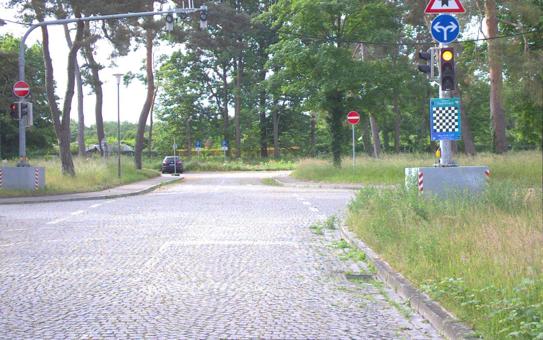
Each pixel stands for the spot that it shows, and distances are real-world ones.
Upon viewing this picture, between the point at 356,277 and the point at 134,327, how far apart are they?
15.5 ft

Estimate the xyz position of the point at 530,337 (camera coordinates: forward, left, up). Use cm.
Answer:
(695, -187, -121)

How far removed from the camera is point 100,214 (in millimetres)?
24525

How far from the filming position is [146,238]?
17430 mm

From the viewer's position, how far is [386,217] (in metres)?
16.2

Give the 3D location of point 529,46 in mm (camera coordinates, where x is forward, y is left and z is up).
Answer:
(41268, -11052, 5066)

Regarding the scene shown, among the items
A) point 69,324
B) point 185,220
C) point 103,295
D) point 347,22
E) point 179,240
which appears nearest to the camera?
point 69,324

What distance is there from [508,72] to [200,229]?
27.3 metres

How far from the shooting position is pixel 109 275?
39.3 feet

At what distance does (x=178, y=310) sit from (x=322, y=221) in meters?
12.0

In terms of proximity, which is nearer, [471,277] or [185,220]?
[471,277]

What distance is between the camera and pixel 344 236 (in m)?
17.8

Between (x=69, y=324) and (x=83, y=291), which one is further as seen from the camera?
(x=83, y=291)

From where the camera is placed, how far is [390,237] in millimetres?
15040

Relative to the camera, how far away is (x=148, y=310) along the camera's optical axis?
30.3 ft

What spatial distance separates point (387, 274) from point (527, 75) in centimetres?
2876

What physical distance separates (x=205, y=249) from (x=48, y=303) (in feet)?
17.9

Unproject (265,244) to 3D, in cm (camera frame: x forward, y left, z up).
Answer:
(1612, 8, -129)

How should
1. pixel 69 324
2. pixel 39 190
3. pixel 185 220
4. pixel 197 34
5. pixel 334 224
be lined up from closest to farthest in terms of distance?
pixel 69 324, pixel 334 224, pixel 185 220, pixel 39 190, pixel 197 34

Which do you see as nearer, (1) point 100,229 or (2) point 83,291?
(2) point 83,291

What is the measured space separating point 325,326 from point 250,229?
10.4 meters

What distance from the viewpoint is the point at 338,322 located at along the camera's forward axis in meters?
8.98

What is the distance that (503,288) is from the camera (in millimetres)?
8649
